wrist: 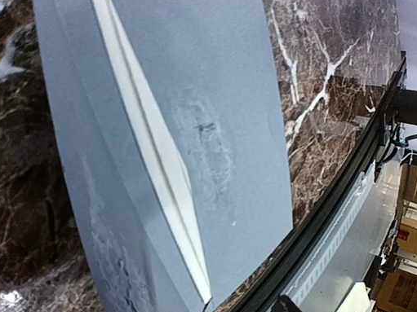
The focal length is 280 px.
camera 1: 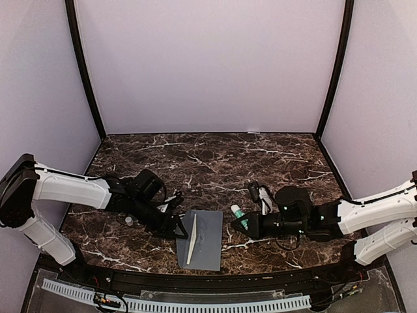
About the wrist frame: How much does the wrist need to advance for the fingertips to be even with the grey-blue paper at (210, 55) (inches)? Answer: 2.9
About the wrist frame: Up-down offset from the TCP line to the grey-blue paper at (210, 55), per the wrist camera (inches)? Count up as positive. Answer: +3.2
